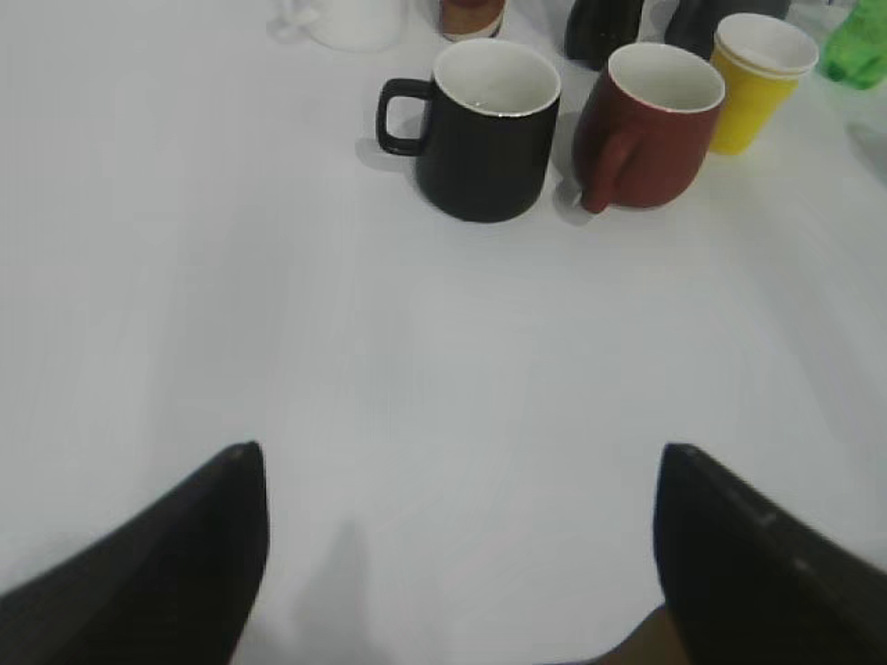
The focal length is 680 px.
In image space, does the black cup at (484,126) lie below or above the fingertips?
above
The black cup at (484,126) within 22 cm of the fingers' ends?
no
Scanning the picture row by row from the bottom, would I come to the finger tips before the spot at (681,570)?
no
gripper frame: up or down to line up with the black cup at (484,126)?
up
